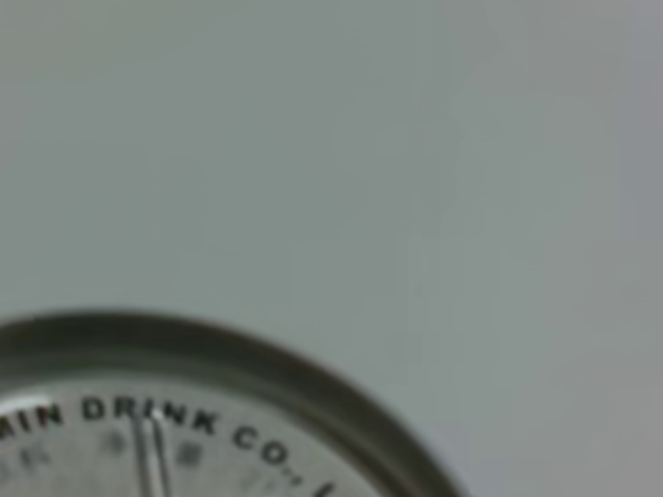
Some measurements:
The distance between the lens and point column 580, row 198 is 27.6 cm.
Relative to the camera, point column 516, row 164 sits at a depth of 28.0 cm.
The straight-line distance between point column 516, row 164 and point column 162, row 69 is 7.5 cm.
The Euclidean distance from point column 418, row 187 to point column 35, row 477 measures 17.3 cm.
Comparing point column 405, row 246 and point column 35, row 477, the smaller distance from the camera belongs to point column 35, row 477.
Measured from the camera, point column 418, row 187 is 27.0 cm away.
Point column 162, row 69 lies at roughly 28.1 cm from the camera.
